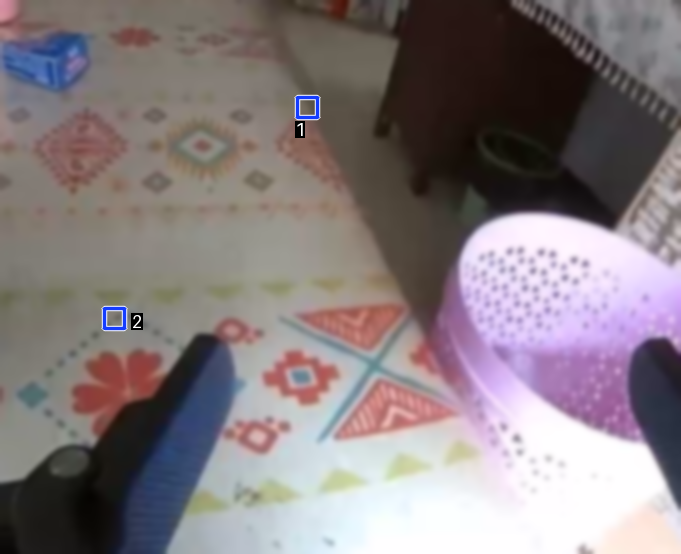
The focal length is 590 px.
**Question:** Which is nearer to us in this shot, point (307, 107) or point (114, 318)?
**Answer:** point (114, 318)

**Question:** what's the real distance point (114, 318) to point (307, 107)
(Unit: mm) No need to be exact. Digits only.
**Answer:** 288

